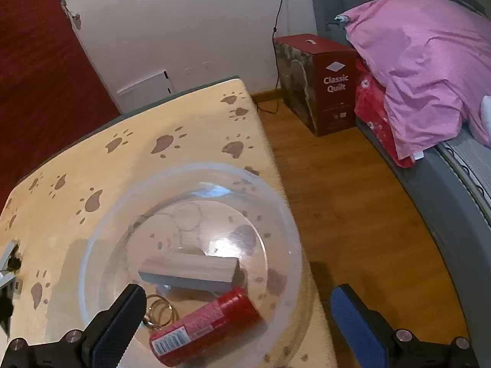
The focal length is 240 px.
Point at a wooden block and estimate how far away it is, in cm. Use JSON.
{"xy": [207, 273], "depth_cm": 19.0}
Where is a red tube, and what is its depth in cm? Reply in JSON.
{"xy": [231, 313], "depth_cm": 16.0}
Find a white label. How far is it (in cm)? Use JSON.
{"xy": [177, 337], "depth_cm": 15.7}
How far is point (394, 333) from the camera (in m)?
0.065
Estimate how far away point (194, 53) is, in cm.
127.3
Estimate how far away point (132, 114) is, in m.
0.442
